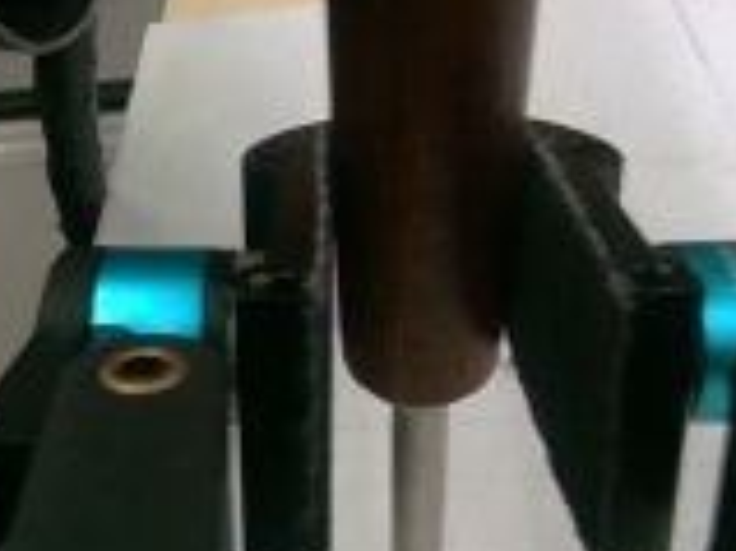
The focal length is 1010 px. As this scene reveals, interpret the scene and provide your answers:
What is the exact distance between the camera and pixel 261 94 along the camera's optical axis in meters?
0.430

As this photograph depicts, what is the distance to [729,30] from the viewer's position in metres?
0.431

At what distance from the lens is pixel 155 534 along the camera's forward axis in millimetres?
53

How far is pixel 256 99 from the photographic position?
0.428 m

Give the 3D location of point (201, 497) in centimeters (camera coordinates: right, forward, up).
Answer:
(-0.9, 5.6, -1.2)

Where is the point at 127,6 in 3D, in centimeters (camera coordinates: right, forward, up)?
(-42.1, 170.4, 46.9)

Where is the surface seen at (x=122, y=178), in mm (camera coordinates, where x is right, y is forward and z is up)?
(-100, 403, 40)

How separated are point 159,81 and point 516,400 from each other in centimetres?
22.9

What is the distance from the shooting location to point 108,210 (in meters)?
0.391

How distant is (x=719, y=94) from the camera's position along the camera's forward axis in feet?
1.322

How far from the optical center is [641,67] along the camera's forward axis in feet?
1.372

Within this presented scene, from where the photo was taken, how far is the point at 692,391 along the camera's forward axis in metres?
0.075

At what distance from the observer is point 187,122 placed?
16.69 inches
